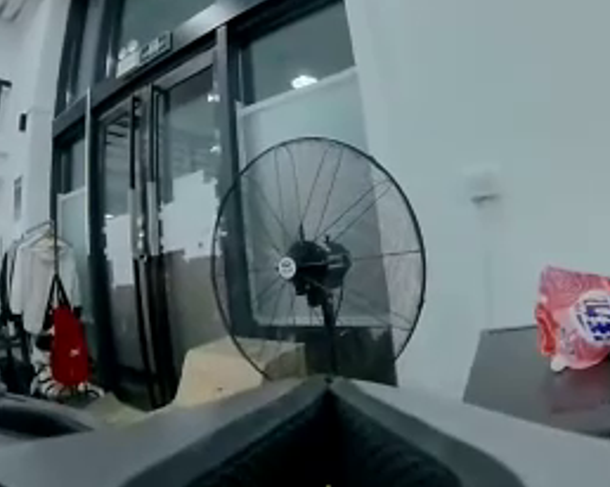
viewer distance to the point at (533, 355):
0.58 metres
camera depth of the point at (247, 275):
1.77 metres
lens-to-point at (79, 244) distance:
2.95 metres
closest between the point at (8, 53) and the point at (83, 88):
the point at (83, 88)
